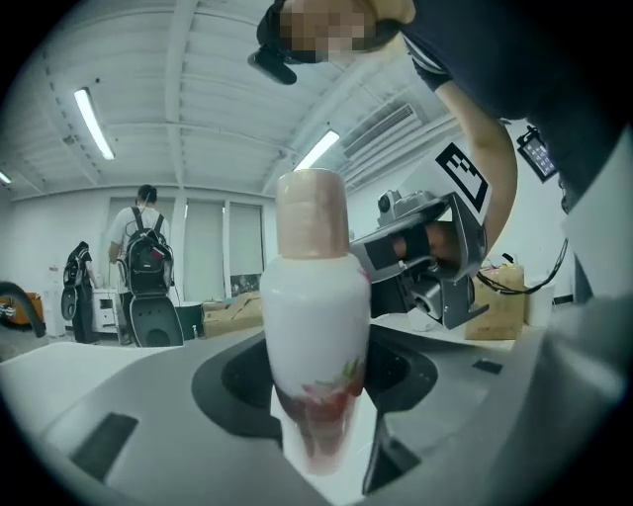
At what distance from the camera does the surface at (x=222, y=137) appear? 5.6 ft
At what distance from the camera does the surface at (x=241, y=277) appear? 9.8 ft
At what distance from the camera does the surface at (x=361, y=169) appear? 8.2 ft
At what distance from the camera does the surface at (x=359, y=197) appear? 10.4 ft
